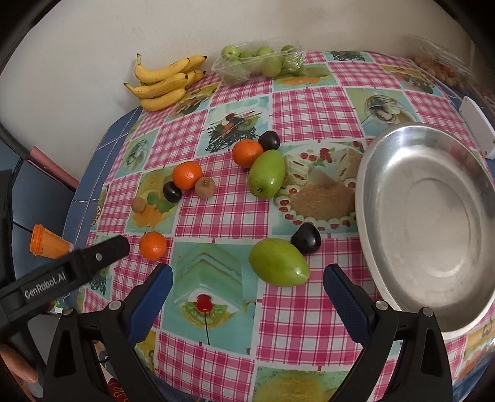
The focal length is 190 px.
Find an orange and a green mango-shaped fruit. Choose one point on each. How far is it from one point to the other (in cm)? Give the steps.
Orange: pixel (246, 151), depth ≈ 20.2 cm
Green mango-shaped fruit: pixel (279, 264), depth ≈ 14.2 cm
Offset in the image plane ≈ 11.1 cm
Depth offset = 20.2 - 14.2 = 6.0 cm
Total distance = √(offset in the image plane² + depth offset²) = √(11.1² + 6.0²) = 12.6 cm
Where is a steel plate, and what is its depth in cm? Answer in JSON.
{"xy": [404, 166], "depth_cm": 15.5}
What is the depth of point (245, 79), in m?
0.299
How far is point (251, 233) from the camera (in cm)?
19.4
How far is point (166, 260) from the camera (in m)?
0.217
